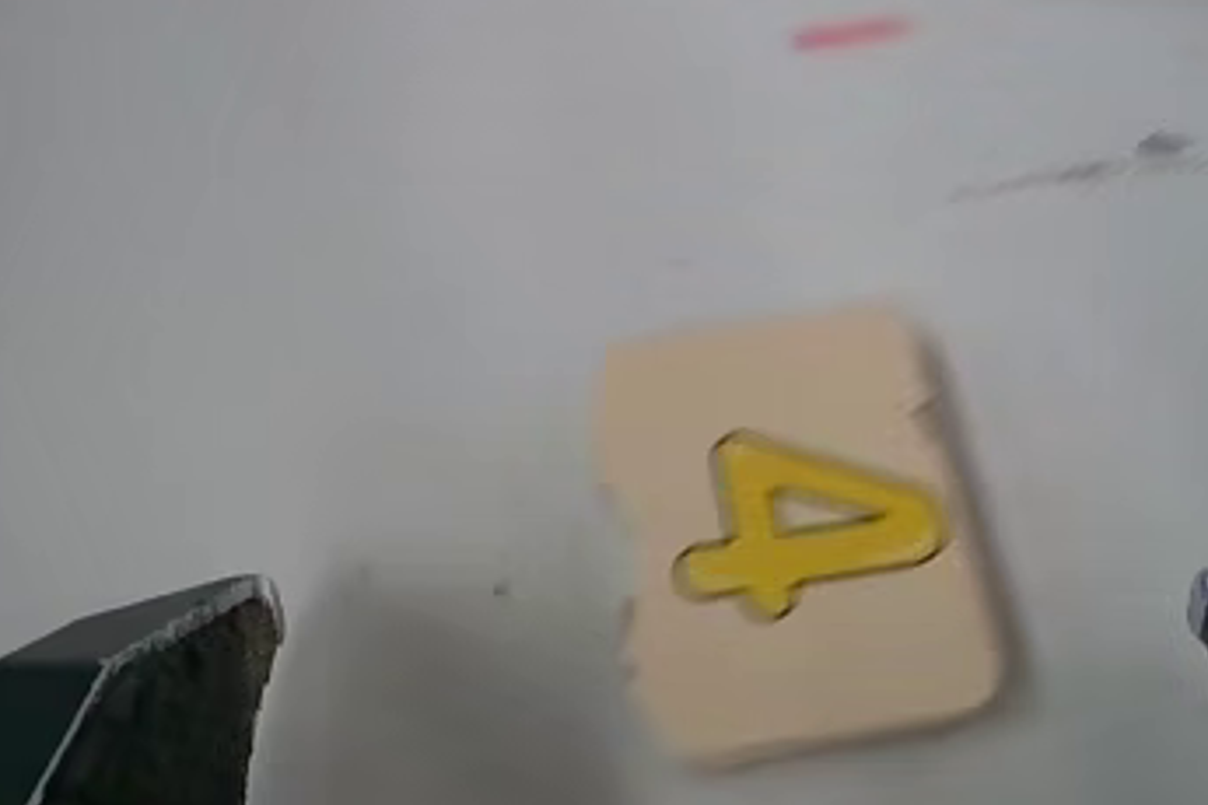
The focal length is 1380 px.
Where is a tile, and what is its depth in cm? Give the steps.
Location: (810, 610)
Edge pixels: (635, 561), (969, 499)
Size in pixels = sqrt((969 - 635)^2 + (561 - 499)^2) = 340 px
True size ≈ 2.7 cm
Distance from the camera = focal length * true size / size in pixels = 1380 * 2.7 / 340 = 11.0 cm
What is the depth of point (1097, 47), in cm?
13.1
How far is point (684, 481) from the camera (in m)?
0.111
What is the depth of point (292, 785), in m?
0.102
